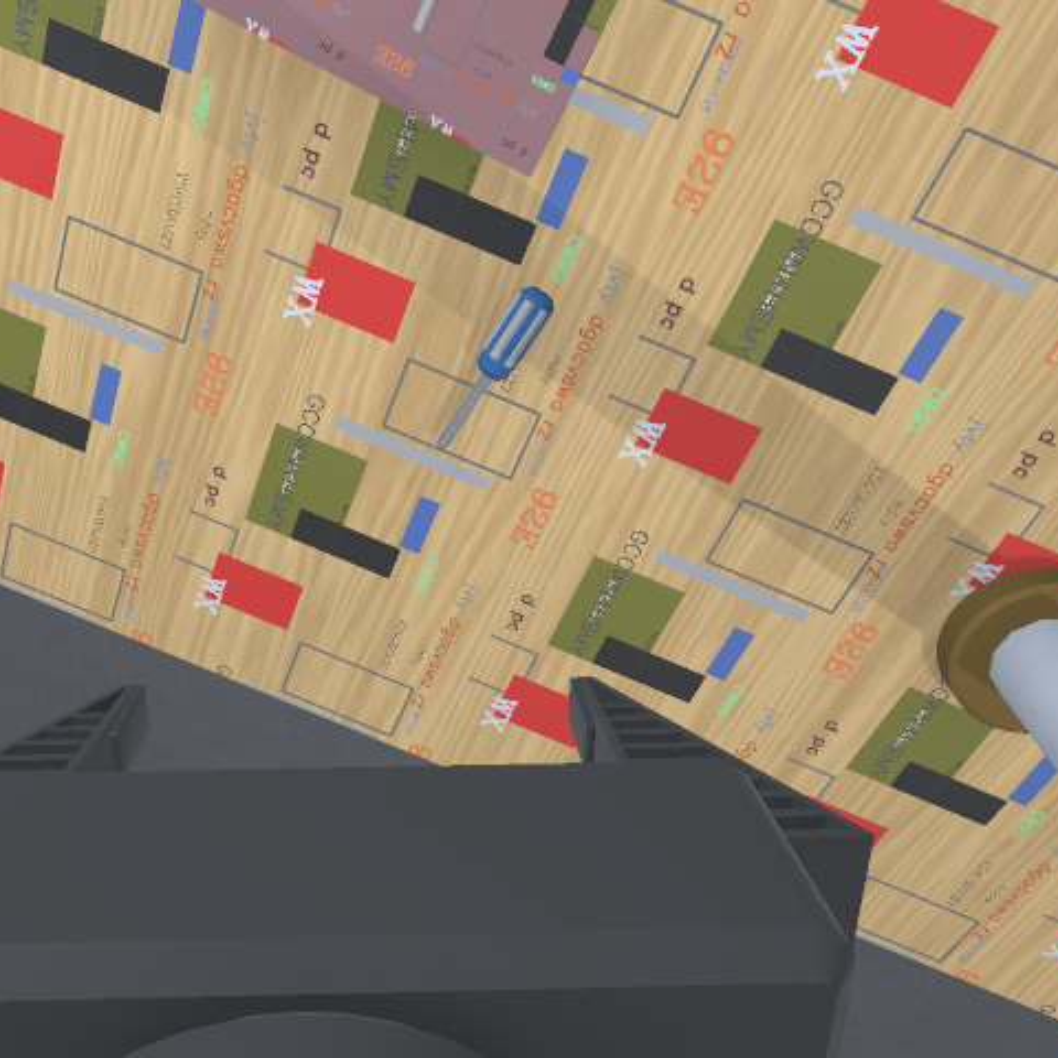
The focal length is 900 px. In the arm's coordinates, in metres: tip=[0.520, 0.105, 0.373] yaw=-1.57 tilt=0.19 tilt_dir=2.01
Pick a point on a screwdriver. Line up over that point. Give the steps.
Screwdriver: pixel (503, 349)
Spot straight below the gripper: (487, 353)
Error right in the image ≈ 0.008 m
Error up in the image ≈ 0.003 m
Image right, in the arm's axes = (cos(yaw), sin(yaw)) = (cos(-1.57), sin(-1.57)) = (0.001, -1.000)
Image up, in the arm's axes = (-sin(yaw), cos(yaw)) = (1.000, 0.001)
Move = error right · image right + error up · image up = 0.008 · (0.001, -1.000) + 0.003 · (1.000, 0.001) = (0.003, -0.008) m
New position = tip + move = (0.520, 0.105) + (0.003, -0.008) = (0.523, 0.097) m
Length of the move = √(0.003² + (-0.008)²) = 0.009 m
Lined up to begin with (within 0.02 m)? 0.009 < 0.02, so yes
